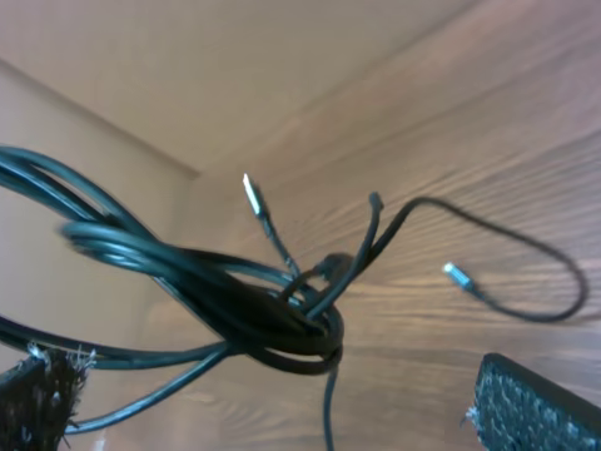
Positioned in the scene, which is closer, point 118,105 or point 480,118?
point 480,118

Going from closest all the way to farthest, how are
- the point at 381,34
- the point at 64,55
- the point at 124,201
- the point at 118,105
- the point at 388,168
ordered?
the point at 388,168 < the point at 381,34 < the point at 64,55 < the point at 118,105 < the point at 124,201

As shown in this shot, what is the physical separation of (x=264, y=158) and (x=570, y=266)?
2.033 ft

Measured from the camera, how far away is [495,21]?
0.49 metres

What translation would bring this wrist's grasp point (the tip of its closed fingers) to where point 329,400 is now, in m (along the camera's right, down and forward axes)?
(0.037, 0.158, 0.355)

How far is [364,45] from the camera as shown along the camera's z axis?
63.3 cm

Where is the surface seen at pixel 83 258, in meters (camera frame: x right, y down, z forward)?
(-0.524, 0.080, 0.952)

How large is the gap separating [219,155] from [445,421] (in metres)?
0.83

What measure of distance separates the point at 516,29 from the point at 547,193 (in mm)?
221

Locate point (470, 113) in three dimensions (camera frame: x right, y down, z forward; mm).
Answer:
(191, -127, 466)

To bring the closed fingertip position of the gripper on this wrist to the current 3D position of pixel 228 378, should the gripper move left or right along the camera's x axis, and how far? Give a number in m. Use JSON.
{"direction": "left", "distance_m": 0.106}

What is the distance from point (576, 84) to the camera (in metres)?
0.38

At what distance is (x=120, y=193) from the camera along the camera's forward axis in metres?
1.03

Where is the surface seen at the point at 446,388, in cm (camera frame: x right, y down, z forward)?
(12.6, 14.1, 35.7)

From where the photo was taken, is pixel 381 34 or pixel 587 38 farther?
pixel 381 34

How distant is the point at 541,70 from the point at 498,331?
0.872ft

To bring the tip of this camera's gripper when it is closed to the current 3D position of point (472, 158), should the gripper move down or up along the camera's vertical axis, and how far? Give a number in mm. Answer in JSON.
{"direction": "up", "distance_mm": 105}

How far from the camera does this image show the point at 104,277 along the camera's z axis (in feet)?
3.20

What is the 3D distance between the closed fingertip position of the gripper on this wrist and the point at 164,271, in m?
0.04

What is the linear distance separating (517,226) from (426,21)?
0.35m

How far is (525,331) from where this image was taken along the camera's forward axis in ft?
1.08

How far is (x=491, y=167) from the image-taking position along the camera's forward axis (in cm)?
41.5

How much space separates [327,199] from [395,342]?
0.844ft

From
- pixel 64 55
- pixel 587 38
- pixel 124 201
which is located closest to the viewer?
pixel 587 38

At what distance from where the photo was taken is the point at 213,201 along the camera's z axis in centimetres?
97.5

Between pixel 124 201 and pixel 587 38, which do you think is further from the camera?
pixel 124 201

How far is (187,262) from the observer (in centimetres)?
11.1
